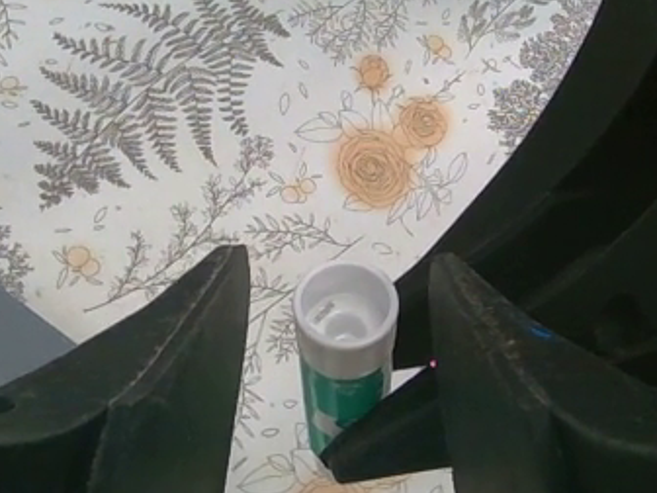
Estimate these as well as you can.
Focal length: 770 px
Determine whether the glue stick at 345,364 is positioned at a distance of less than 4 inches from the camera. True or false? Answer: False
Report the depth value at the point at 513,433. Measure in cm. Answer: 7.6 centimetres
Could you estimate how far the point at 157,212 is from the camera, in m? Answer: 0.367 metres
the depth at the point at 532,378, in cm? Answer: 8.5 centimetres
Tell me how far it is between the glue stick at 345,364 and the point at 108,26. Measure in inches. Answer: 11.6 inches
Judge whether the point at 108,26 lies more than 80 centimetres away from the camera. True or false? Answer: False
